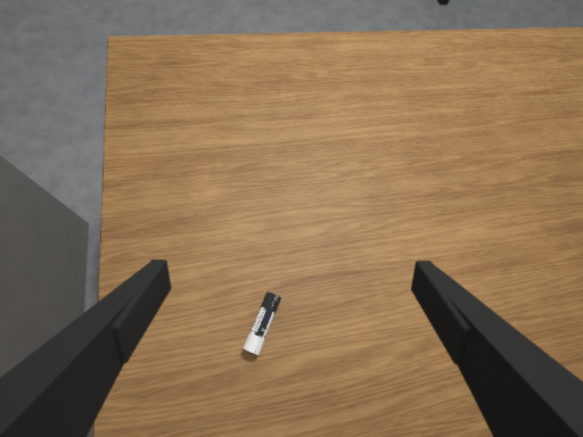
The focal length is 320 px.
depth from camera for pixel <134, 158>
In cm, please.
41.8

I'm wondering how far pixel <134, 158> is from the battery at pixel <262, 323>. In cm, please.
27.0

How far is the battery at pixel <262, 323> from where the picture was taken (cm)?
34.3

which one closer to camera, pixel <27, 227> or pixel <321, 3>?
pixel <27, 227>

Pixel <175, 123> and pixel <80, 106>: which one is nearer to the camera?
pixel <175, 123>

How far does pixel <568, 191> sit from pixel <321, 3> (cm)?
162.9

